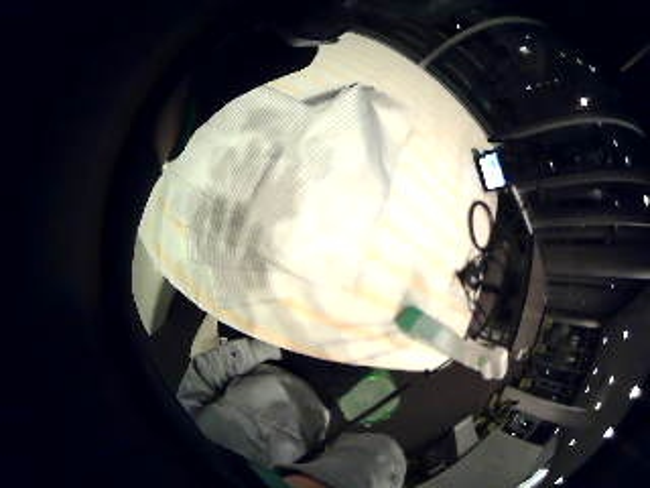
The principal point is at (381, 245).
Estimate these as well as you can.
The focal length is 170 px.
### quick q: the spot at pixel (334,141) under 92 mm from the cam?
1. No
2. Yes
1

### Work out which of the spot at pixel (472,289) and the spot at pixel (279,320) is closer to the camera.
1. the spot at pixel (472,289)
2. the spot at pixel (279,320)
2

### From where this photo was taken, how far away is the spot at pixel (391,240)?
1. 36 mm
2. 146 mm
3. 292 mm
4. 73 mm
3

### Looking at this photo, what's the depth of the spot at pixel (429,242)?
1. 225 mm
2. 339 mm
2

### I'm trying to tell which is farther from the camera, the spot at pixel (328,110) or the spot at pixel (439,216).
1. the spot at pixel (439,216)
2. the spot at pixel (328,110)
1

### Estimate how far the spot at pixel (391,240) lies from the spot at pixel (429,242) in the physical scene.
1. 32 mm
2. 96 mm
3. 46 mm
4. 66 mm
2

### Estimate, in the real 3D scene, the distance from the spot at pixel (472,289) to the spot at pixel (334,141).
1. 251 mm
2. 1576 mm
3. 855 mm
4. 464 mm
4

